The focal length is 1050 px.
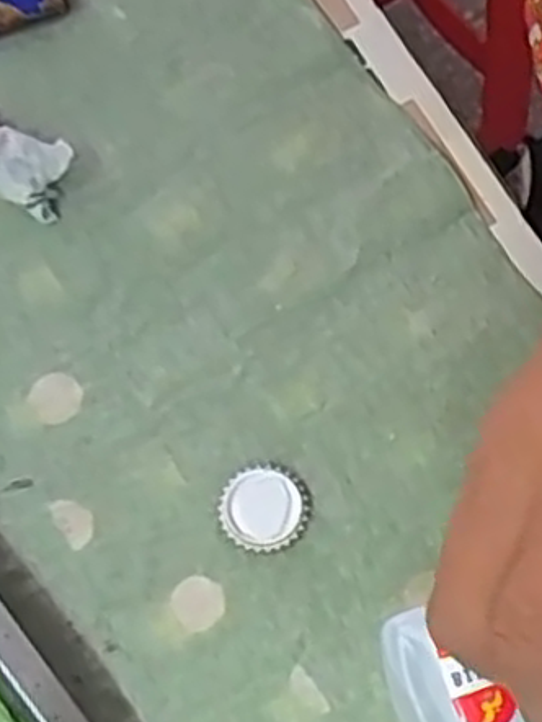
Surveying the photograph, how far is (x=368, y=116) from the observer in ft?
1.285

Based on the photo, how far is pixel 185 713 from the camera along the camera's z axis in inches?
12.67

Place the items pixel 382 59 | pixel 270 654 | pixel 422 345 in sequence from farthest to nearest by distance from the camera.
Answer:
1. pixel 382 59
2. pixel 422 345
3. pixel 270 654

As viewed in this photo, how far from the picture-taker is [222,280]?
0.373 metres

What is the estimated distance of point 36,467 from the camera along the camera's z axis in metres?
0.351

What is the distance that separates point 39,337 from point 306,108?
0.128m

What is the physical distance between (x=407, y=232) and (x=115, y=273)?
103 mm

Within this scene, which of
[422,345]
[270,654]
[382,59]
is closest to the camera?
[270,654]

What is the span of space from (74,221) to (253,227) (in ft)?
0.205

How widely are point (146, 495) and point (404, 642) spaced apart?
0.100m

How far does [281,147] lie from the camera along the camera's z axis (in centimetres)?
39.1

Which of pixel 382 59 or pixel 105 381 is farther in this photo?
pixel 382 59

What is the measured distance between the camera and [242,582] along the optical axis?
33.6cm

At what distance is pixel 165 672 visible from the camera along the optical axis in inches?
12.88

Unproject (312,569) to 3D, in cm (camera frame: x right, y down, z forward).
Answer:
(1.4, 6.8, 33.7)

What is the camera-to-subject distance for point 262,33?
409 mm

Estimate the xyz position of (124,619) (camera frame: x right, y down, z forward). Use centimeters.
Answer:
(-4.6, 8.2, 33.3)

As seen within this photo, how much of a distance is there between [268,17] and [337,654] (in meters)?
0.237

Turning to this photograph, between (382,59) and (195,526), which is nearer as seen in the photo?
(195,526)

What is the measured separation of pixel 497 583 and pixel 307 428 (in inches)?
4.84

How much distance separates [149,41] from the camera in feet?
1.335

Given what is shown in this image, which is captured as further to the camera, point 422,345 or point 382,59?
point 382,59

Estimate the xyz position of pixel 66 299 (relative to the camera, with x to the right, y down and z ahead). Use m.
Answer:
(-0.069, -0.020, 0.374)
